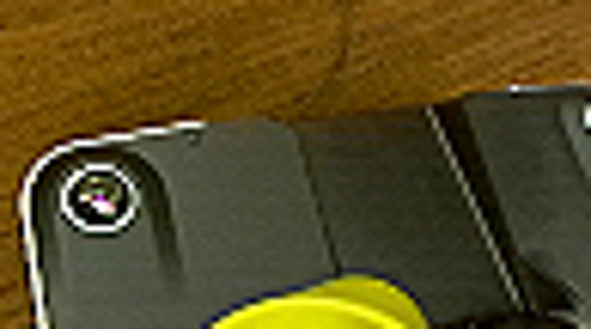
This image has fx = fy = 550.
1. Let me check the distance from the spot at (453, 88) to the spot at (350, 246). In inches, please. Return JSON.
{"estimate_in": 10.5}
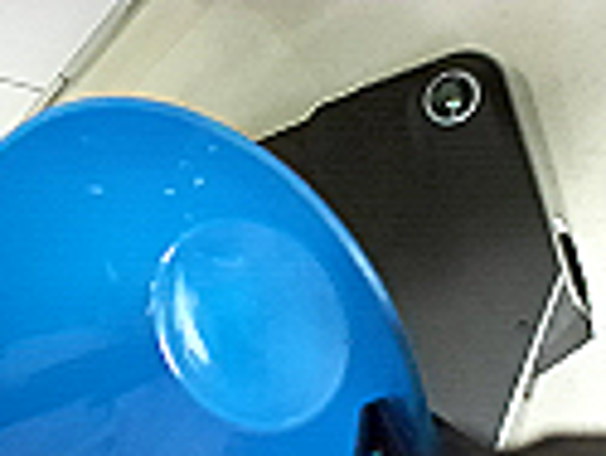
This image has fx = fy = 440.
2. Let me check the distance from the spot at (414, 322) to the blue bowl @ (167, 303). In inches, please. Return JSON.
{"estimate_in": 11.9}
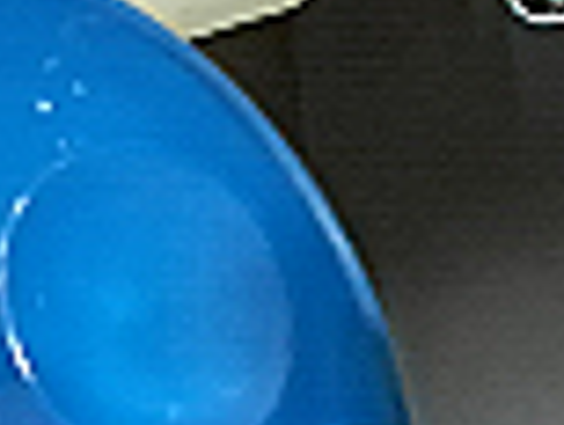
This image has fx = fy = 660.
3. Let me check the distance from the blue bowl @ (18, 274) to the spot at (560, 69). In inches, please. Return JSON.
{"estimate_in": 13.5}
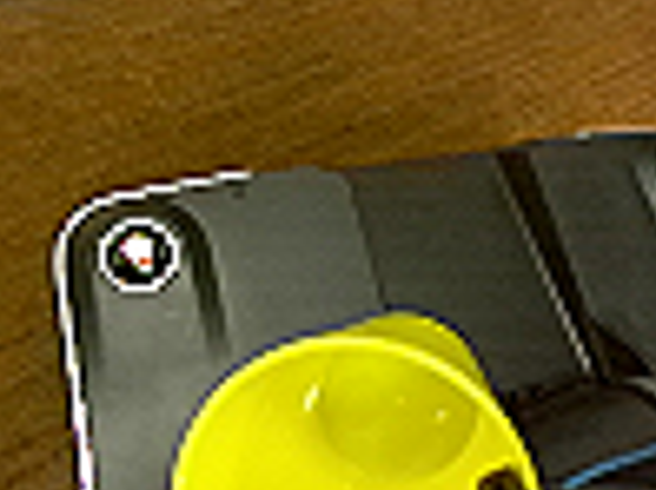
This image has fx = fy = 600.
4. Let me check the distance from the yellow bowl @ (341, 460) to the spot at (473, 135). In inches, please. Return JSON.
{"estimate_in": 22.3}
